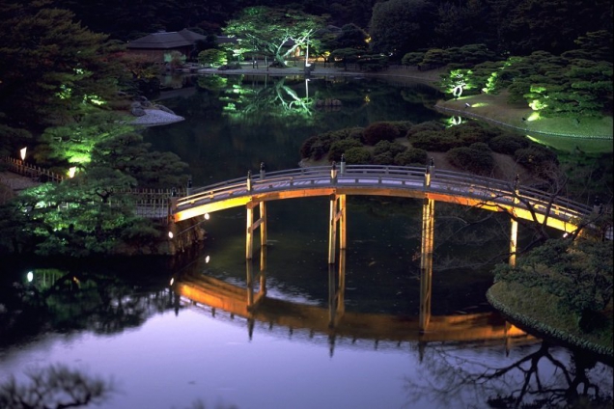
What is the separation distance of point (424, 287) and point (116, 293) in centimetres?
1044

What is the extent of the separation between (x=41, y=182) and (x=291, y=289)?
47.5 ft

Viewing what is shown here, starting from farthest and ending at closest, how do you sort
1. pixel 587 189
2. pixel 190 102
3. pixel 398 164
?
pixel 190 102 → pixel 398 164 → pixel 587 189

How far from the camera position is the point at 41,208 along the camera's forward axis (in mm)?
34062

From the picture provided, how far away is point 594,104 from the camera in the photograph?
59500 mm

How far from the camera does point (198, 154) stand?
54.8 m

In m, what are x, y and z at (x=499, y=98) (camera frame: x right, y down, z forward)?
(15.33, -8.41, 73.12)

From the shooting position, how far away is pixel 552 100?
61750 mm

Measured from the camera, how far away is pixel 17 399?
21.8 m

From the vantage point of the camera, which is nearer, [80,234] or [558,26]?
[80,234]

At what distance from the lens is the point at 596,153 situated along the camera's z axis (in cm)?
5391

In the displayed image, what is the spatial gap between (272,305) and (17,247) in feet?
35.2

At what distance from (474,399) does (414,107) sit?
178 ft

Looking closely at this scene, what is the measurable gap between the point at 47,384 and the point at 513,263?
16.4m

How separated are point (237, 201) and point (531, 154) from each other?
1996 centimetres

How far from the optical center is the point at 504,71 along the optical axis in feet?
233

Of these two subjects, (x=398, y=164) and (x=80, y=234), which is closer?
(x=80, y=234)

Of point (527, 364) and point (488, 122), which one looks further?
point (488, 122)

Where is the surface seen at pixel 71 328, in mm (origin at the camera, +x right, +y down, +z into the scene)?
(-7124, 3759, 27844)

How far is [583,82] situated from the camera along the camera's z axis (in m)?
59.1

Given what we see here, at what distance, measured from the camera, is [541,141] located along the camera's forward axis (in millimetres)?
59344

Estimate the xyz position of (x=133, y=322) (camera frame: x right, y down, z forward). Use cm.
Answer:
(-538, 367, 2855)

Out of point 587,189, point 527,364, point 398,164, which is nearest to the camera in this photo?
point 527,364
